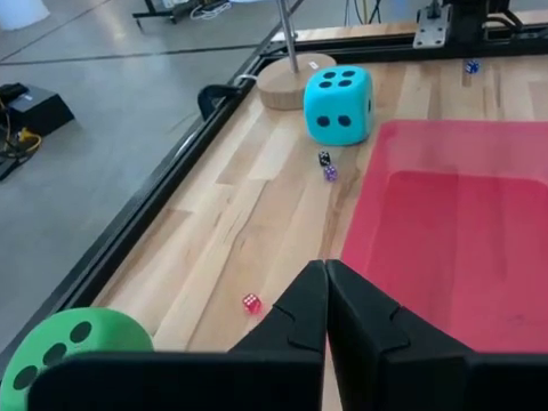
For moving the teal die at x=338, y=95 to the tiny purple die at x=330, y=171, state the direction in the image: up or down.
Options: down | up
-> down
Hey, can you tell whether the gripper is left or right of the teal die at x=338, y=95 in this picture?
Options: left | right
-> left
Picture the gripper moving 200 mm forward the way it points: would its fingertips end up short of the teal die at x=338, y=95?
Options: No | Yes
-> Yes
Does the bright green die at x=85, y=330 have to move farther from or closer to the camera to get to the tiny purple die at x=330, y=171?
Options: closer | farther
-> farther
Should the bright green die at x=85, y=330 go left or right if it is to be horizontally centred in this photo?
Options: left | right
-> right
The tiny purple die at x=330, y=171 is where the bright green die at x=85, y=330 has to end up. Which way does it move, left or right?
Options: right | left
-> right
